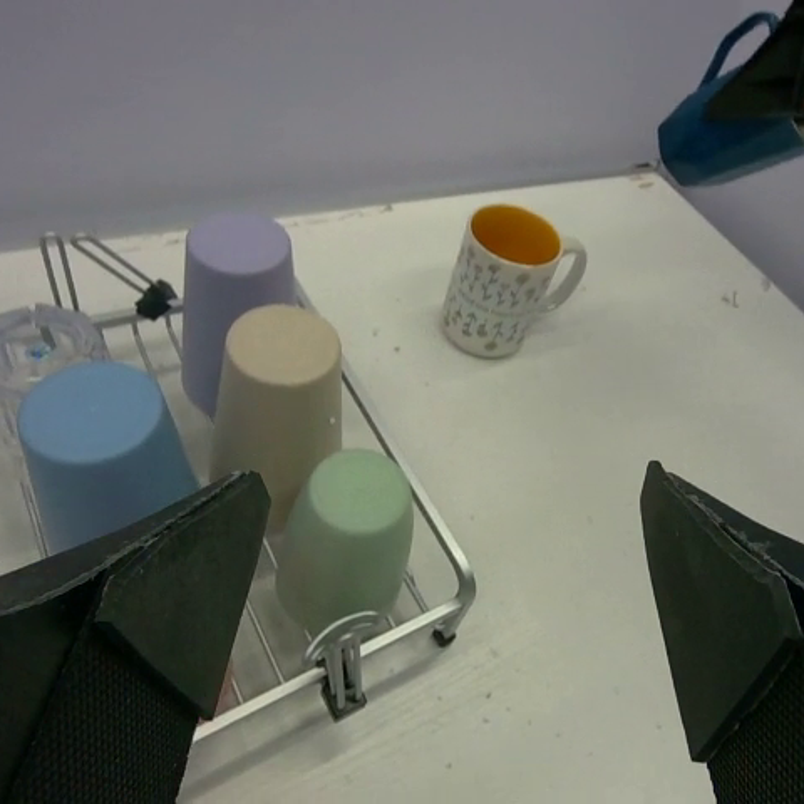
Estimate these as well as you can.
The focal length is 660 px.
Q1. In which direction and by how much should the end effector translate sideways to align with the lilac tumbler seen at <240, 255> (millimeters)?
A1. 132 mm to the left

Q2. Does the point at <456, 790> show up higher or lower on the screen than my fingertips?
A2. lower

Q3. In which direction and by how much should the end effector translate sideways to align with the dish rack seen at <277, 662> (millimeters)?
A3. 122 mm to the left

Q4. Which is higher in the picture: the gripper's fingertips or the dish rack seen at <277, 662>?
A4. the gripper's fingertips

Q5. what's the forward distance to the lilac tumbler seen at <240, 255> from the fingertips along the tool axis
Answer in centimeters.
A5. 24.0 cm

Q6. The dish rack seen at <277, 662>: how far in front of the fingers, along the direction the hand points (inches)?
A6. 2.9 in

